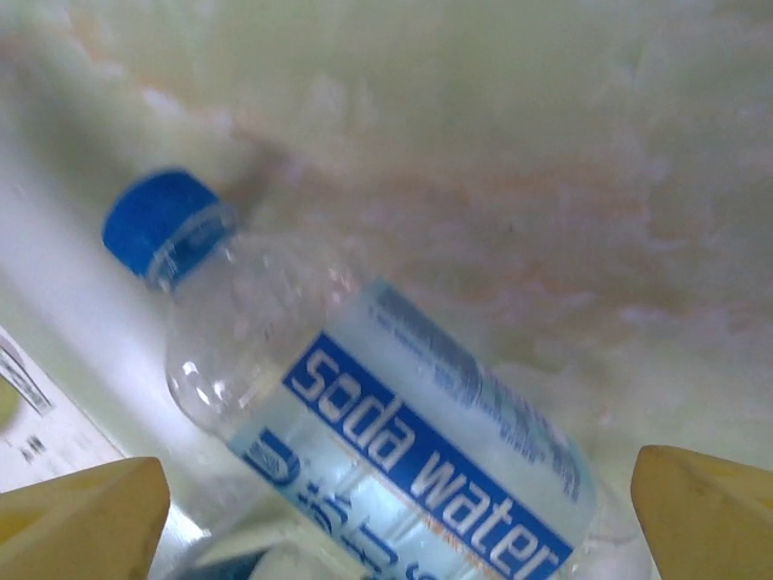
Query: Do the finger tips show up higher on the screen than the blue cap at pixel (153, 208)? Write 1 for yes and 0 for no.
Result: 0
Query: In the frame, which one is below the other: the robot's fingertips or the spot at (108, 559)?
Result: The spot at (108, 559)
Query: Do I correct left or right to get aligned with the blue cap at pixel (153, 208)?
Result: Left
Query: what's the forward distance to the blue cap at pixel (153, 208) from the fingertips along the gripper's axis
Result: 5.1 cm
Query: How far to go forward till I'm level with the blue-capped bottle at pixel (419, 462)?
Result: 1.2 cm
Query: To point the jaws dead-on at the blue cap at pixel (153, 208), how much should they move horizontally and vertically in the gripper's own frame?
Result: Left 6.4 cm and up 4.0 cm
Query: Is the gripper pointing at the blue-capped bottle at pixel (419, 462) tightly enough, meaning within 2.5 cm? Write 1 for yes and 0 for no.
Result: 1
